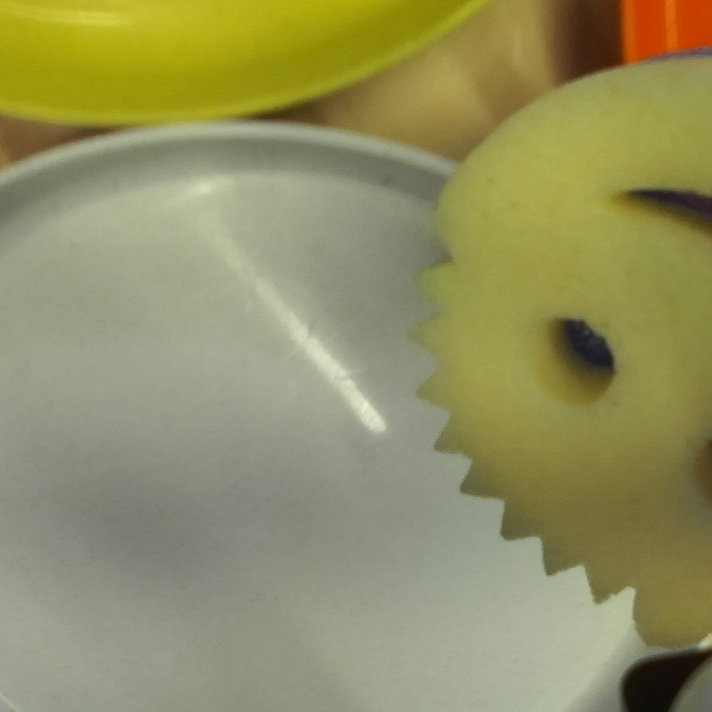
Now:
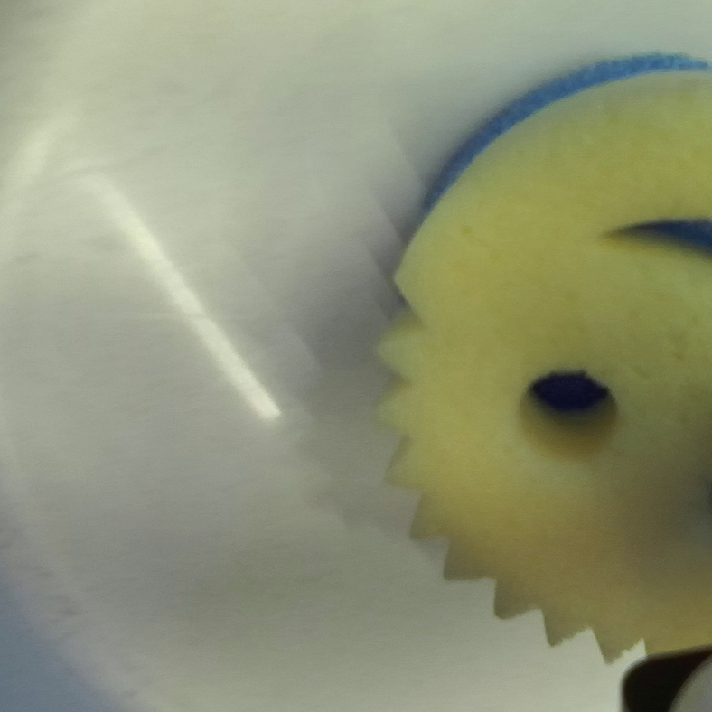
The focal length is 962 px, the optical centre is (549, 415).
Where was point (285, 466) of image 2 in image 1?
[97, 589]
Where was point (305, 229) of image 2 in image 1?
[92, 445]
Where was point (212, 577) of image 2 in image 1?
[55, 657]
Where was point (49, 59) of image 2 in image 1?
out of view
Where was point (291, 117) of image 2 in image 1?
[74, 382]
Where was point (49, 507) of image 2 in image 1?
out of view
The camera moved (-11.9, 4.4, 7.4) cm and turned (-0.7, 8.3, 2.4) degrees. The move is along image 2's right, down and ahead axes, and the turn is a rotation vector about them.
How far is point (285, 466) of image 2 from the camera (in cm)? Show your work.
Same point in image 1: (97, 589)
Lens distortion: small
With the camera's turn undone = (97, 589) rotated by (0.7, -8.3, -2.4) degrees = (-77, 614)
Parallax in x = -77 - 285 = -362 px
Pixels from centre = -77 - 549 = -626 px
Depth = (focal length × move right - pixels from centre × move ahead) / parallax = (962 × (-11.9) - (-626) × 7.4) / (-362) = (-11447.8 - (-4632.4)) / (-362) = -6815.4 / (-362) = 18.8 cm
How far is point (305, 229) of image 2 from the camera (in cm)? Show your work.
Same point in image 1: (92, 445)
Lens distortion: small
With the camera's turn undone = (92, 445) rotated by (0.7, -8.3, -2.4) degrees = (-91, 459)
Parallax in x = -91 - 305 = -396 px
Pixels from centre = -91 - 549 = -640 px
Depth = (focal length × move right - pixels from centre × move ahead) / parallax = (962 × (-11.9) - (-640) × 7.4) / (-396) = (-11447.8 - (-4736)) / (-396) = -6711.8 / (-396) = 16.9 cm
